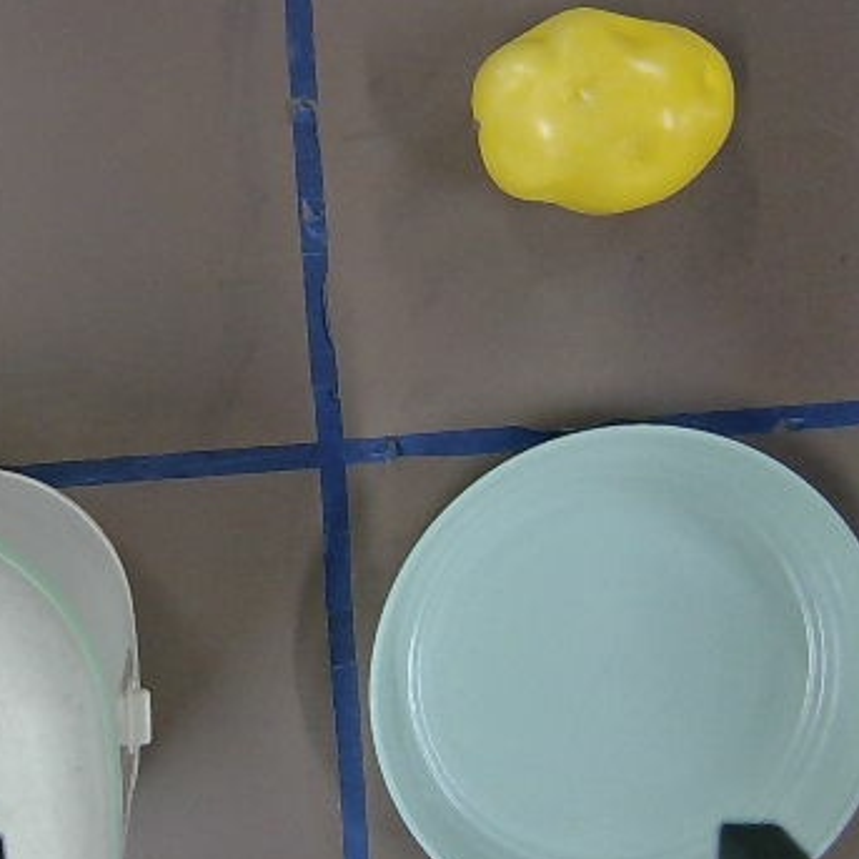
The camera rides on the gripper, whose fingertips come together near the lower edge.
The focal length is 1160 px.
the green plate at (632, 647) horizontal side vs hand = right
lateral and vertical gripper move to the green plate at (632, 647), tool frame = right 12.9 centimetres, then down 5.8 centimetres
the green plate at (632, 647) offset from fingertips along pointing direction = 29.1 centimetres
